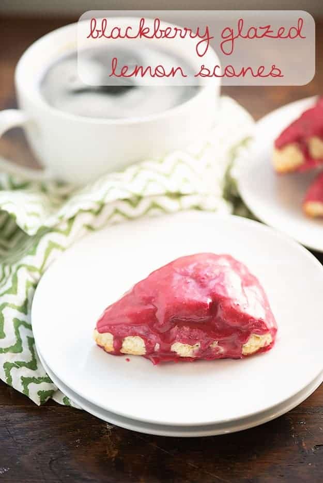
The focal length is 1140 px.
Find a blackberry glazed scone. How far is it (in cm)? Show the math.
Position in the image: (191, 313)
Opposite edges: (96, 325), (268, 304)
Size in the image = √((268 - 96)² + (325 - 304)²) = 173 px
True size ≈ 8.8 cm
Depth = focal length × true size / size in the image = 1140 × 8.8 / 173 = 58.0 cm
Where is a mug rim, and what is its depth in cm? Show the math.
Position in the image: (90, 119)
Opposite edges: (14, 73), (216, 94)
Size in the image = √((216 - 14)² + (94 - 73)²) = 203 px
True size ≈ 12.5 cm
Depth = focal length × true size / size in the image = 1140 × 12.5 / 203 = 70.2 cm
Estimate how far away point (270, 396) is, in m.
0.561
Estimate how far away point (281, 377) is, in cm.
57.1
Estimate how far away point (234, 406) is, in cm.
55.7
